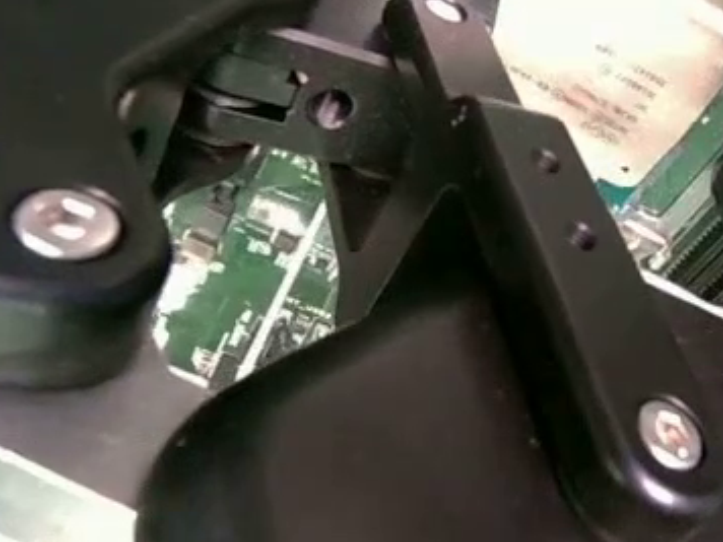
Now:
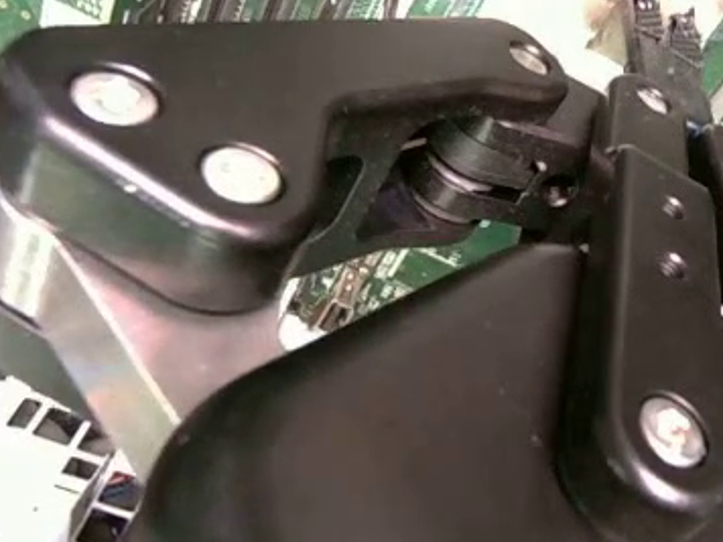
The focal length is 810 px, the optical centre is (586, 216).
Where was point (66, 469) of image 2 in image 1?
hidden
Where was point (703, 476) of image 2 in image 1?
on the gripper
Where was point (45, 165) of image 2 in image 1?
out of view
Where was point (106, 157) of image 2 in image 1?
out of view
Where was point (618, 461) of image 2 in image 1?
on the gripper
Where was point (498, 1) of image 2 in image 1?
hidden
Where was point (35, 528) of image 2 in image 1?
out of view
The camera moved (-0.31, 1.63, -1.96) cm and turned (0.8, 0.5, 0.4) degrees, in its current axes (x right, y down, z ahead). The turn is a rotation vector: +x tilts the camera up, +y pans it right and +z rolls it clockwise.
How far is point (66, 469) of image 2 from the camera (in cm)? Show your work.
Match in image 1: hidden, so can't triangulate
Depth by eye ≈ 24.4 cm
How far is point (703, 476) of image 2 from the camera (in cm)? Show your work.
Match in image 1: it moves with the camera, so can't triangulate
Depth by eye ≈ 6.7 cm
